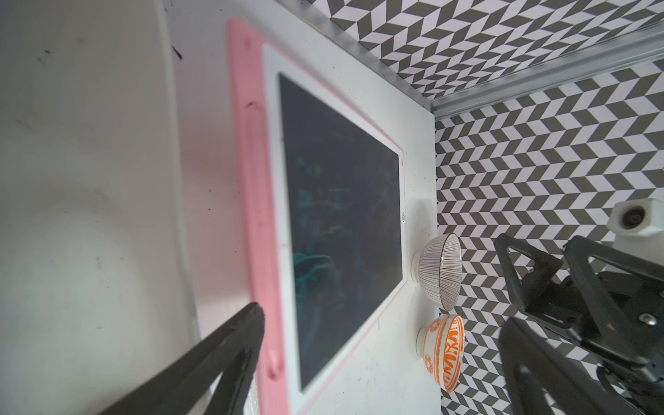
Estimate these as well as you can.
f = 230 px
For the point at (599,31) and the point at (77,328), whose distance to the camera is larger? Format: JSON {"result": "point at (599,31)"}
